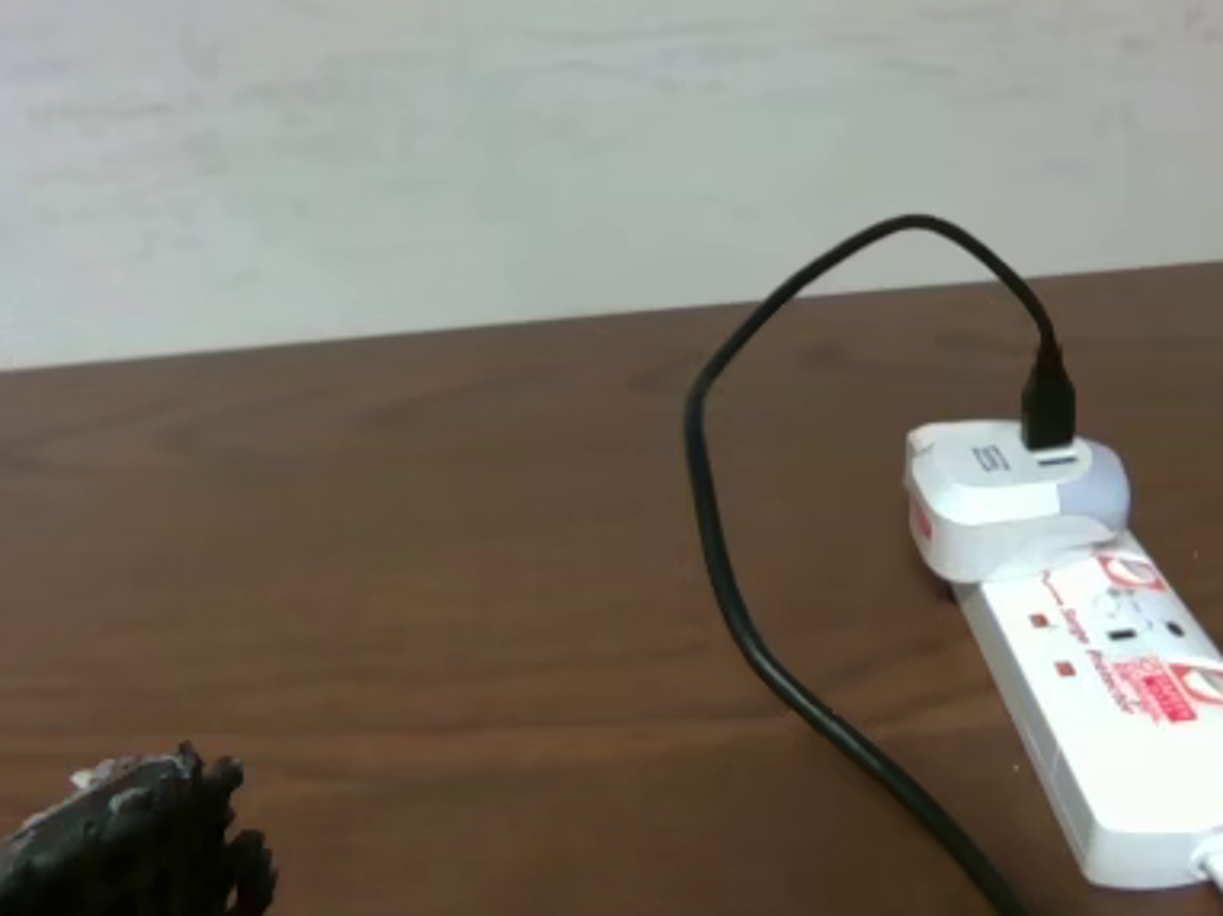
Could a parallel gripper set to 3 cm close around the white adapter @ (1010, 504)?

no

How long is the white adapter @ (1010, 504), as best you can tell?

7.1 cm

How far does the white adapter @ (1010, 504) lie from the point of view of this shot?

33.5 cm

